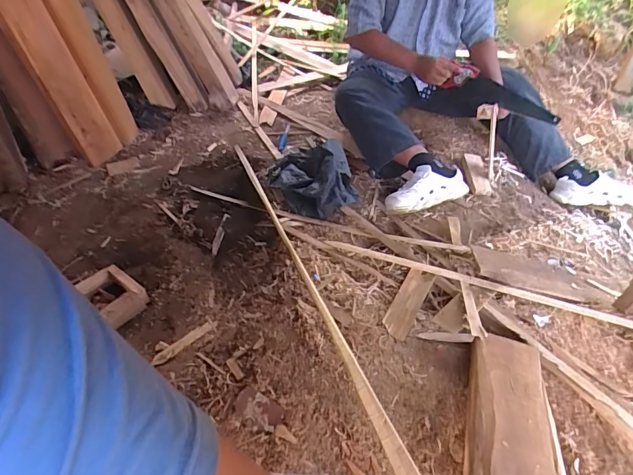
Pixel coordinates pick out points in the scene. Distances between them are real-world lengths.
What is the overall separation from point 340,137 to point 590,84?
1.18 metres

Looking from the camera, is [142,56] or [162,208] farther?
[142,56]

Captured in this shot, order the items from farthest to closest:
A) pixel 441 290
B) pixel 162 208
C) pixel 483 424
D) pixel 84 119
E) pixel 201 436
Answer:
pixel 84 119 → pixel 162 208 → pixel 441 290 → pixel 483 424 → pixel 201 436

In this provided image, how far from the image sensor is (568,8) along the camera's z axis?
6.302ft

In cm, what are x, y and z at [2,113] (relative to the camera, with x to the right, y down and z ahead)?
(-92.0, -36.2, 121.0)

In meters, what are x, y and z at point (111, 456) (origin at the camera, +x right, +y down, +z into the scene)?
(-0.099, 0.106, 0.201)

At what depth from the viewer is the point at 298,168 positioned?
124.4 cm

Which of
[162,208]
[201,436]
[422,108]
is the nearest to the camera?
[201,436]

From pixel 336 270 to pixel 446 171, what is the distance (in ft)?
1.55

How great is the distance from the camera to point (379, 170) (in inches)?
51.56

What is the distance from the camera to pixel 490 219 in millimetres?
1182

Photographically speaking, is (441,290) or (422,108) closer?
(441,290)

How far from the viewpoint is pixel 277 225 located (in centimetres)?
107.4

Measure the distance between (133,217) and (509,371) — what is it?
0.98 metres

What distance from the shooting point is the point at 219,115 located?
5.522 ft

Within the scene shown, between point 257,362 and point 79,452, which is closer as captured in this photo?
point 79,452

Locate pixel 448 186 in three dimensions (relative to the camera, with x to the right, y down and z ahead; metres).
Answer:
(0.373, -0.144, 1.170)

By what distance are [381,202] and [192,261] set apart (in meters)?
0.56

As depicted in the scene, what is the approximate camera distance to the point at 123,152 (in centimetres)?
140.5

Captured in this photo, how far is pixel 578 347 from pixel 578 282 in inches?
8.95

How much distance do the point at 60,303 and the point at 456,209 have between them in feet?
3.71

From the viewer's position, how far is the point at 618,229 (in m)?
1.38

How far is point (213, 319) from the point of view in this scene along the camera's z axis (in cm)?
87.9
